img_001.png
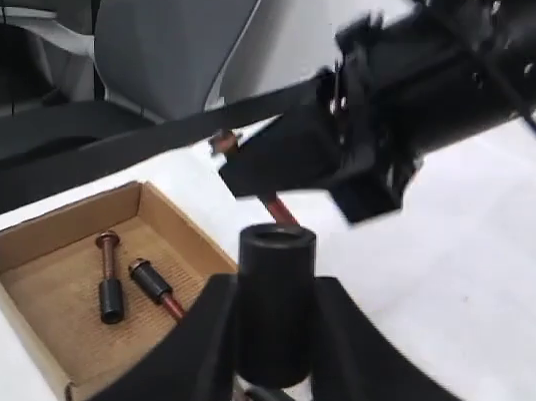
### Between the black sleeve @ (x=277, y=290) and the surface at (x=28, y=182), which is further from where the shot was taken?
My answer is the surface at (x=28, y=182).

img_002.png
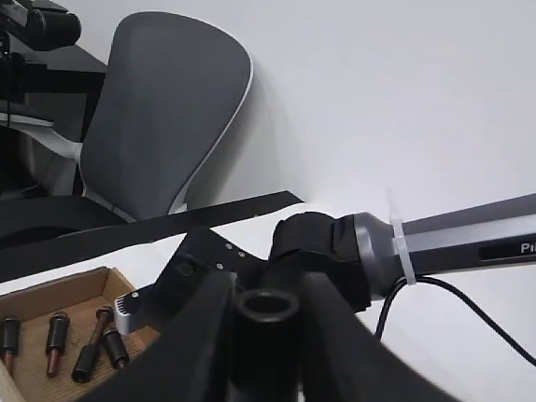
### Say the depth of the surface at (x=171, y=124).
I'd say 1.054 metres.

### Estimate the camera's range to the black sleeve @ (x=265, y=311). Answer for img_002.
0.114 metres or so.

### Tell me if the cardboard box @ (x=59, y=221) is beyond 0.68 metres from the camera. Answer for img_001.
No.

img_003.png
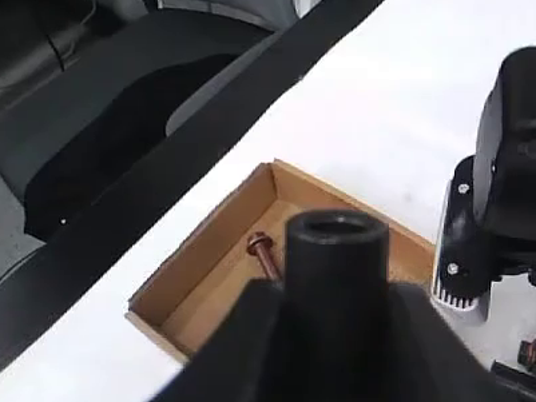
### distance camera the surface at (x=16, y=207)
It's roughly 1.582 metres from the lens.

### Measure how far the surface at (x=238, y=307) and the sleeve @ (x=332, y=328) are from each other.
Just about 0.015 metres.

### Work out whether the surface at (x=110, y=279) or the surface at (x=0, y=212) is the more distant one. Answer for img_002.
The surface at (x=0, y=212), by depth.

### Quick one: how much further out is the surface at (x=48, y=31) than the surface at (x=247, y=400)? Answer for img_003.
My estimate is 1.807 metres.

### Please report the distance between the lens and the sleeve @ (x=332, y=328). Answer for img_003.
It's about 0.105 metres away.

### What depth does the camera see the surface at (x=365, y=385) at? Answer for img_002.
I'd say 0.071 metres.

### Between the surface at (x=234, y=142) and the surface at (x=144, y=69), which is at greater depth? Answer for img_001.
The surface at (x=144, y=69) lies farther out.

